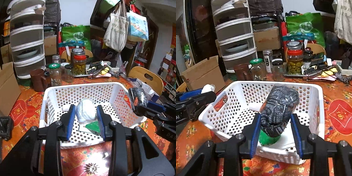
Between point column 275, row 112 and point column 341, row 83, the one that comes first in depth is point column 275, row 112.
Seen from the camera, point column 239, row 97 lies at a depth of 40.7cm.
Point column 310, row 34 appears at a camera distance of 83.8cm.
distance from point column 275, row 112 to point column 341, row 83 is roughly 51.8cm
